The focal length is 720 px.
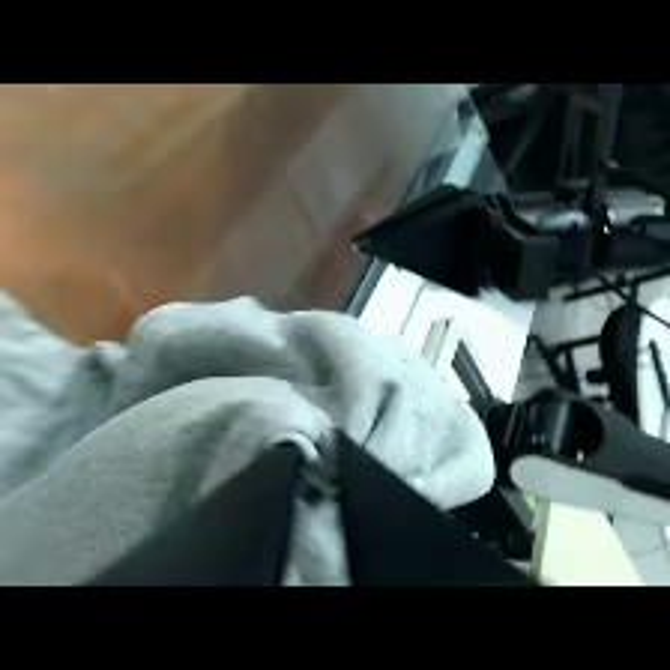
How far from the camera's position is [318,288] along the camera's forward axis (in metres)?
0.662

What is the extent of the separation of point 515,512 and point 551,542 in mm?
193

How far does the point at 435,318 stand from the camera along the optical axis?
834 mm

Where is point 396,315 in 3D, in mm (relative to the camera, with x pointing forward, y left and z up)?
(764, -89, 33)

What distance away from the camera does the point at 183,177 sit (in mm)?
546

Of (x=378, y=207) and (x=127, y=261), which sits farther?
(x=378, y=207)

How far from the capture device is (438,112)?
0.918 meters

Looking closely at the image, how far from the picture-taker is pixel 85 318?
45.6 cm

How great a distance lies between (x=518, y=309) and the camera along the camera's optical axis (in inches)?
40.64

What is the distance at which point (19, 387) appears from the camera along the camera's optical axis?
39.5 centimetres

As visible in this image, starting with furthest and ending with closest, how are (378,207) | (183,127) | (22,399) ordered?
(378,207)
(183,127)
(22,399)

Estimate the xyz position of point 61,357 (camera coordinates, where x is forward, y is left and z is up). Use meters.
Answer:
(0.412, 0.144, -0.006)

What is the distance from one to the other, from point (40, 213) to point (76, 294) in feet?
0.177

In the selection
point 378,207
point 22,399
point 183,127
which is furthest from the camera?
point 378,207

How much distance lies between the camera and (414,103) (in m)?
0.873

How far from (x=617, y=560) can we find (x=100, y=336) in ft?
2.822

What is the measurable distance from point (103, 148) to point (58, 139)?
0.034 m

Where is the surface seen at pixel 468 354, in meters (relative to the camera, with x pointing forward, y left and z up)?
(0.856, -0.185, -0.009)

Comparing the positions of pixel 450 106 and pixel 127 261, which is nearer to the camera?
pixel 127 261

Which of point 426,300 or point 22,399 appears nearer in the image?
point 22,399

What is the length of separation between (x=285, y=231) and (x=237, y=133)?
0.304ft

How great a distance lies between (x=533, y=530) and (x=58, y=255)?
53.5 centimetres

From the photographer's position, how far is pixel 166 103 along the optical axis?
1.786ft
